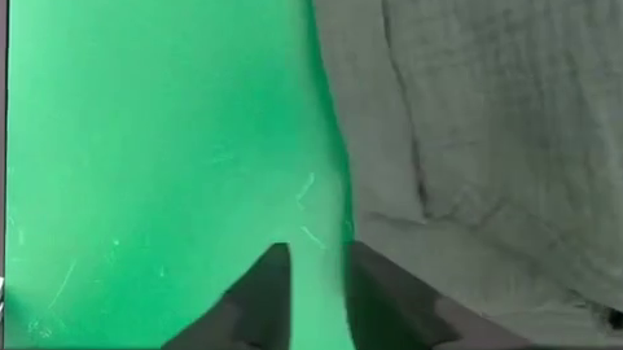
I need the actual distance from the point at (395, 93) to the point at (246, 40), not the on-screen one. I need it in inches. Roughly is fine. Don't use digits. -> Three inches
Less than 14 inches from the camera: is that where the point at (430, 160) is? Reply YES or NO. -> YES
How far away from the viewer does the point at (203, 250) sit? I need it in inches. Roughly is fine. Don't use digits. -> Ten inches
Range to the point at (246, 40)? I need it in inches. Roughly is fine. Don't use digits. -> Nine inches
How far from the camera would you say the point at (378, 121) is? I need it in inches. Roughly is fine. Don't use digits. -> Nine inches
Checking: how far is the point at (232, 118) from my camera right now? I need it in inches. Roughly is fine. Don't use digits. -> Nine inches
